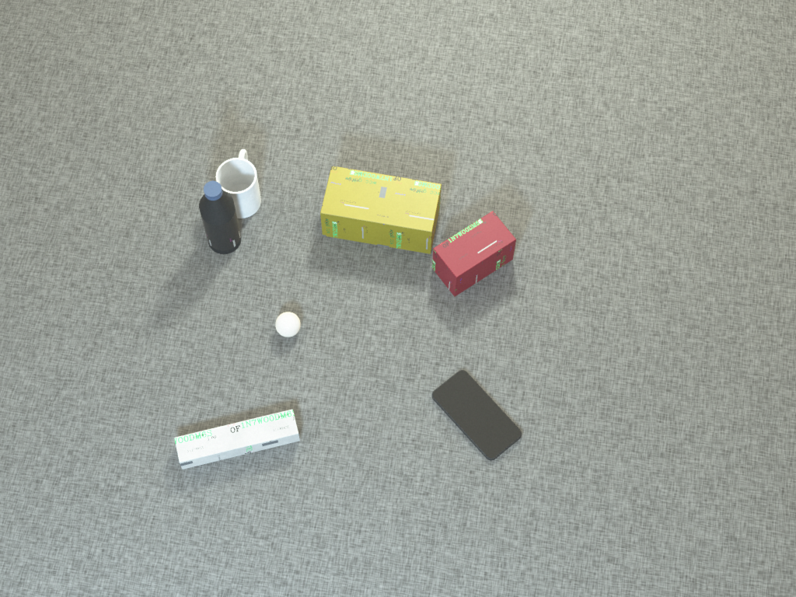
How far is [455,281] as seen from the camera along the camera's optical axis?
240.0 cm

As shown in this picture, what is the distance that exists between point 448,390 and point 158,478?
50.1 centimetres

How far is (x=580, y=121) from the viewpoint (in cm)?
260.5

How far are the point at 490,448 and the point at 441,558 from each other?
201 mm

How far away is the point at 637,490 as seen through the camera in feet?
7.589

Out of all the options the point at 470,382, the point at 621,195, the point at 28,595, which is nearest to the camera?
the point at 28,595

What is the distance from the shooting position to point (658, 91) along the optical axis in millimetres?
2633

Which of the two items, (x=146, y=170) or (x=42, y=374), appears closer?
(x=42, y=374)

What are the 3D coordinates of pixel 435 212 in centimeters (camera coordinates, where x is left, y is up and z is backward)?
(-6.5, 14.8, -242.9)

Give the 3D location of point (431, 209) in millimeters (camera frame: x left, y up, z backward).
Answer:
(-57, 153, -2430)

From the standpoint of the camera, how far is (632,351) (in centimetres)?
241.5

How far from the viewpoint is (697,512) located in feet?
7.540

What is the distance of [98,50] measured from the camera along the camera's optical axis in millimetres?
2667

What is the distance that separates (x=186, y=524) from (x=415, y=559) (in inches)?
14.73

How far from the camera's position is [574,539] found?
2.279 meters

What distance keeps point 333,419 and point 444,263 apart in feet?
1.059

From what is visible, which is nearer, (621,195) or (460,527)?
(460,527)
